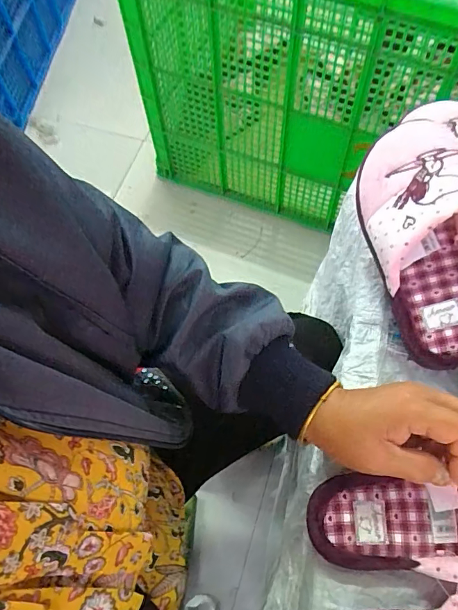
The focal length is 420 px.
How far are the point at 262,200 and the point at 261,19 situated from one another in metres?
0.403

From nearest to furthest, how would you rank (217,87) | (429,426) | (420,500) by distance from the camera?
1. (429,426)
2. (420,500)
3. (217,87)

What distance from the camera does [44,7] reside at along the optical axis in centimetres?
143.1

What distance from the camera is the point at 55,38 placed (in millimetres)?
1509

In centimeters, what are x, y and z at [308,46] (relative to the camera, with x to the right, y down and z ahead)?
(25.3, -73.6, 144.7)

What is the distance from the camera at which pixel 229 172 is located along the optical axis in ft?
3.790

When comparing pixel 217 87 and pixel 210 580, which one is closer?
pixel 210 580

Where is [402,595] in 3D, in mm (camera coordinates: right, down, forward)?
(143, 239, 295)

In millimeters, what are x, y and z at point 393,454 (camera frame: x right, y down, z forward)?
(122, 112, 285)

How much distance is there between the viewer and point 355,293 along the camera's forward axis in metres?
0.464

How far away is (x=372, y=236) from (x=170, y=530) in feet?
1.084

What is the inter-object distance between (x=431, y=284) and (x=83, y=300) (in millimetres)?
316

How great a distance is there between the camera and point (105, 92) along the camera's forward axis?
1693 millimetres

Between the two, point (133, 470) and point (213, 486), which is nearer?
point (133, 470)

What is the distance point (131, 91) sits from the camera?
1.655 metres

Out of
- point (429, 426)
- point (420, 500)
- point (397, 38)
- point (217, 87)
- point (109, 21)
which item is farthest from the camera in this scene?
point (109, 21)

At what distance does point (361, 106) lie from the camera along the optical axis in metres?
0.907

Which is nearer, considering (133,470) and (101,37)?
(133,470)

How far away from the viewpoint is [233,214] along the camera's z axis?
1.175m

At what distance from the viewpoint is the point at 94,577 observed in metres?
0.226

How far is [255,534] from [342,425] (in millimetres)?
621

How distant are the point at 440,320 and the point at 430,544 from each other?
0.657 ft

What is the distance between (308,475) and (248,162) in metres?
0.840
